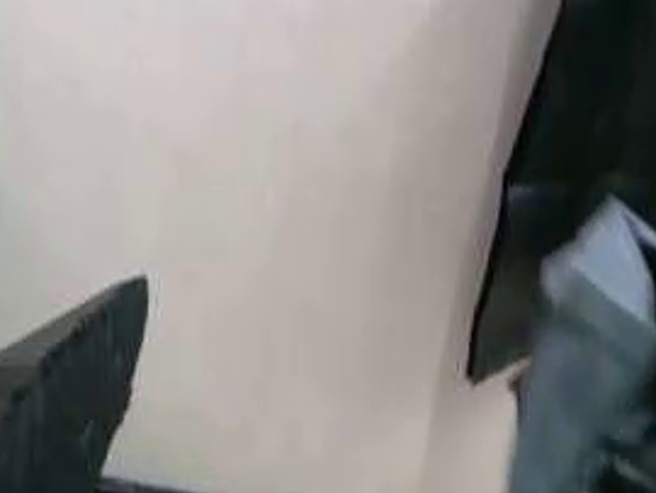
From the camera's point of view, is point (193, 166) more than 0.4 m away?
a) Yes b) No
a
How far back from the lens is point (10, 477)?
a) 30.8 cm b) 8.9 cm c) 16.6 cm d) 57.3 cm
b
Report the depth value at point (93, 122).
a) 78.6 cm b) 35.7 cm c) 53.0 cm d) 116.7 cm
c
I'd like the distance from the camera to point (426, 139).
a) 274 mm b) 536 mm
b
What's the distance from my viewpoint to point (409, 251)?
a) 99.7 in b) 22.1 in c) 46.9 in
b
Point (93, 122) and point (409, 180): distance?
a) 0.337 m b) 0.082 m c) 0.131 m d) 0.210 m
d
